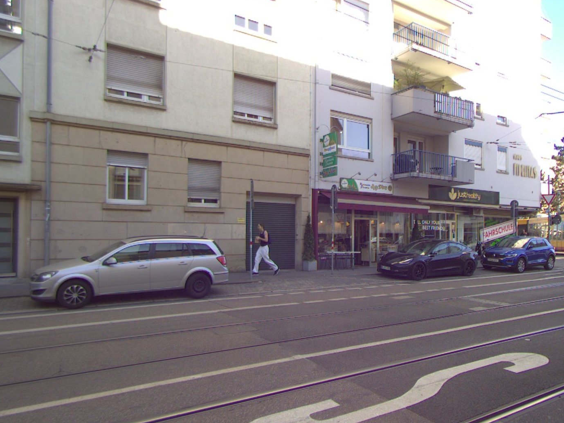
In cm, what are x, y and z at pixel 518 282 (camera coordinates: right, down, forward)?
(722, 207, 1153)

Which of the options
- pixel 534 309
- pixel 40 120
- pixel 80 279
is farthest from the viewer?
pixel 40 120

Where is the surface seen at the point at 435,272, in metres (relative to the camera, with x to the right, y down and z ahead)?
(6.08, 2.32, 15.32)

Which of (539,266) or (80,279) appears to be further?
(539,266)

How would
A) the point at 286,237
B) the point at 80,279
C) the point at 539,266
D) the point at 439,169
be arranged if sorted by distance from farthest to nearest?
the point at 439,169
the point at 539,266
the point at 286,237
the point at 80,279

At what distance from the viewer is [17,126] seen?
12.4m

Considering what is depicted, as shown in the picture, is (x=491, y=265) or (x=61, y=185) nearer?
(x=61, y=185)

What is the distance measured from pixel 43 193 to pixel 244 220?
6296 mm

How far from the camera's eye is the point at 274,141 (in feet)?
52.3

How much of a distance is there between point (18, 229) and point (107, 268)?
14.5ft

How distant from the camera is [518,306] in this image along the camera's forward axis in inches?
299

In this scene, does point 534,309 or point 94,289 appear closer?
point 534,309

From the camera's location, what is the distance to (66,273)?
921cm

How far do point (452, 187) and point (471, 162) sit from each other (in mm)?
1883

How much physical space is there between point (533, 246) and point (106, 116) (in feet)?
59.1

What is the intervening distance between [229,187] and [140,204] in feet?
10.2

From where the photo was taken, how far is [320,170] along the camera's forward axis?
666 inches

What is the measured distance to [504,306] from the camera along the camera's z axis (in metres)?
7.70

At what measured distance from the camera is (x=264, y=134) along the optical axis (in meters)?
15.8

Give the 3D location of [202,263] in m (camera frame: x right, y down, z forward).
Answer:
(-2.02, 1.29, 10.62)

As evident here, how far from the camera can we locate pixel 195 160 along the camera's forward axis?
1477 centimetres

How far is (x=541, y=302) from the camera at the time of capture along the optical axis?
792 cm

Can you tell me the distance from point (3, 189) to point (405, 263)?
12456 mm
